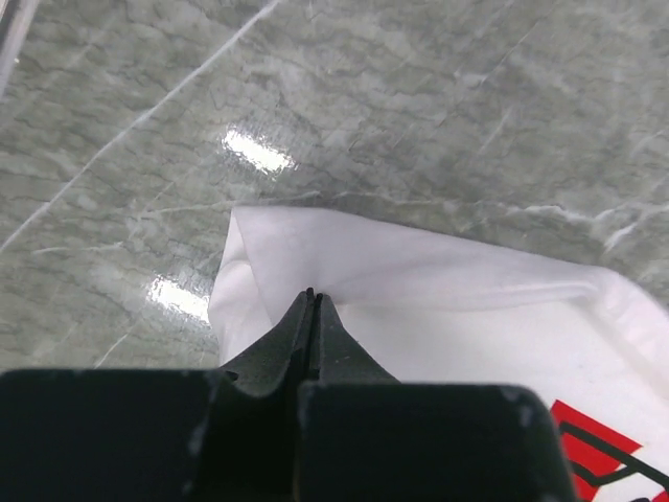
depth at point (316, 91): 20.7 centimeters
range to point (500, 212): 22.4 centimeters
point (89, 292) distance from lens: 21.6 centimeters
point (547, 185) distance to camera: 22.3 centimeters
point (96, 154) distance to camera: 20.4 centimeters
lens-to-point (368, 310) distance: 22.8 centimeters
